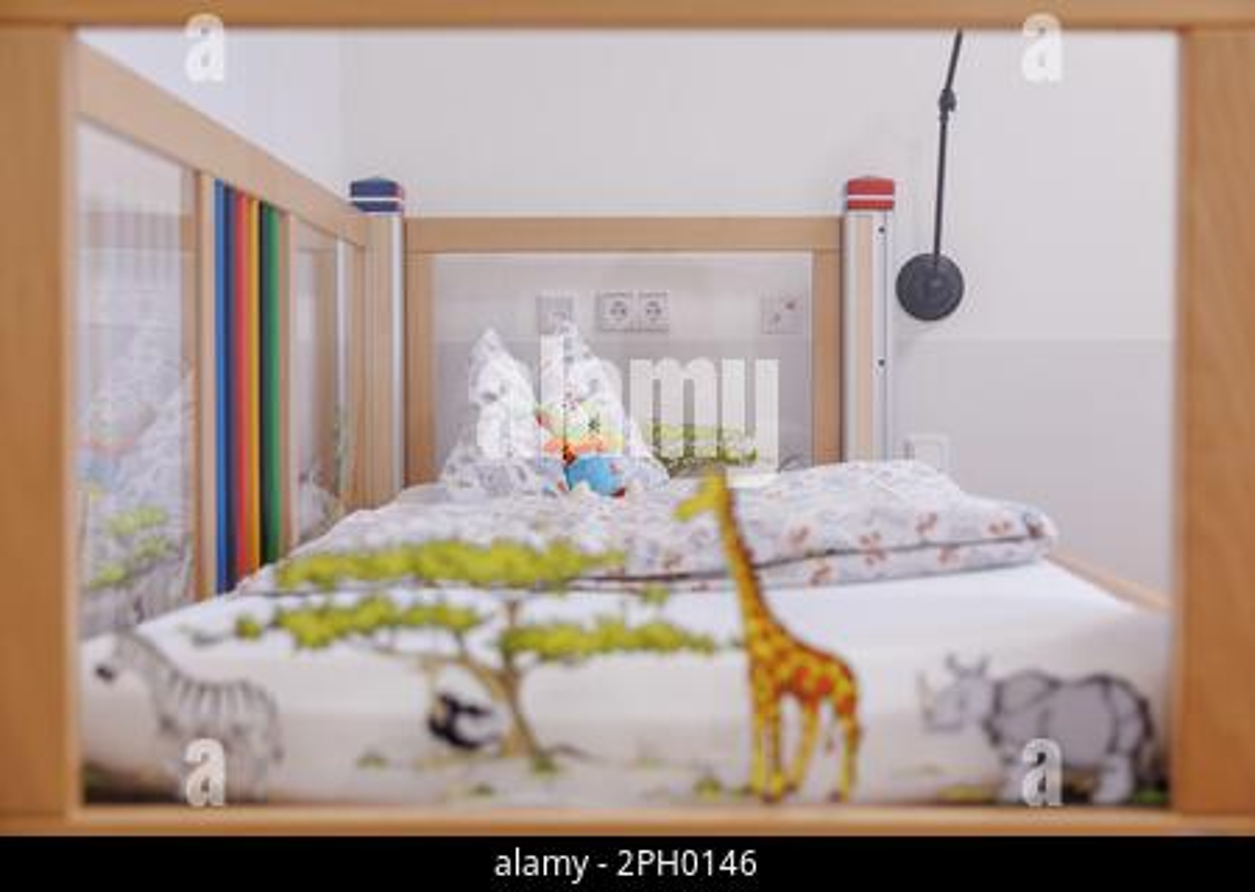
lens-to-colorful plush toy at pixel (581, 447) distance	4.28 m
